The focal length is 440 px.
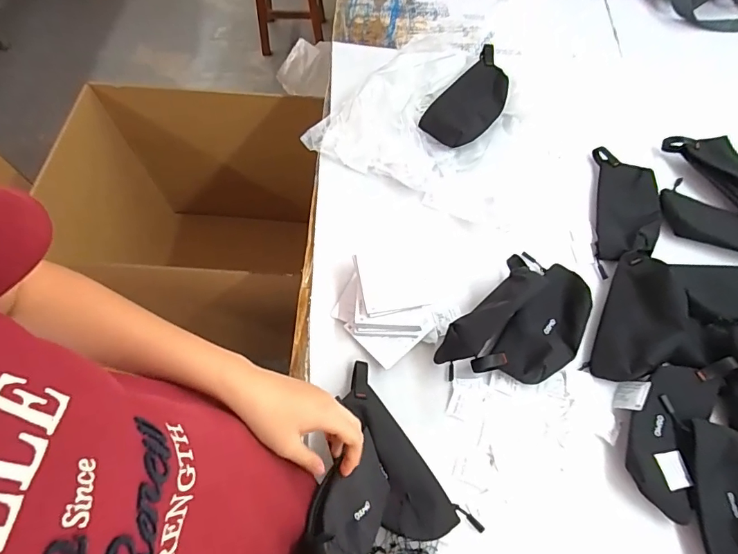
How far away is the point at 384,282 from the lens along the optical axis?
0.660m

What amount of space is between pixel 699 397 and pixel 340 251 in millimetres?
530

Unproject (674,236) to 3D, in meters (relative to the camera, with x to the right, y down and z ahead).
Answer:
(0.497, -0.066, 0.718)

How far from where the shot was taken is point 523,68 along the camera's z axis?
35.64 inches

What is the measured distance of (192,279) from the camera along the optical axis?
852 millimetres

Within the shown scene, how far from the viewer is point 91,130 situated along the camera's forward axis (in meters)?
1.073

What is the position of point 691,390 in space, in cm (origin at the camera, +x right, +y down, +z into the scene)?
(42.7, 15.0, 58.3)

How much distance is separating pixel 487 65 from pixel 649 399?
609 millimetres

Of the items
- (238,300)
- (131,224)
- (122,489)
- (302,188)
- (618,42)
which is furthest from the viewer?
(302,188)

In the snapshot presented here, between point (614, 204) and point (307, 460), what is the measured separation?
2.126 feet

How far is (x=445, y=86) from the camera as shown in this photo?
0.766 meters

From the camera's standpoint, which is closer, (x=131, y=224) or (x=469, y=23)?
(x=469, y=23)

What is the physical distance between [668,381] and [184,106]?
3.770ft

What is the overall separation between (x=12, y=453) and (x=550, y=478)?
0.560m

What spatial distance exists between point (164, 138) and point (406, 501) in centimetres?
112.1

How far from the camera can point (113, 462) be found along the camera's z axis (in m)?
0.199

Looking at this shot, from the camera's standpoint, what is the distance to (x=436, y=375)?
60.4 centimetres

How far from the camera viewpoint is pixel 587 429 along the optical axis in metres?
0.578

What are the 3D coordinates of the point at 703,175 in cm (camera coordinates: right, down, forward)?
(58.2, -17.6, 76.7)

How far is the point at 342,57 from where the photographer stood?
2.994 ft

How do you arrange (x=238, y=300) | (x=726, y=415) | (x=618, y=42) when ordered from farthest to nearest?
(x=618, y=42), (x=238, y=300), (x=726, y=415)

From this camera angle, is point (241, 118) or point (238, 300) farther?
point (241, 118)
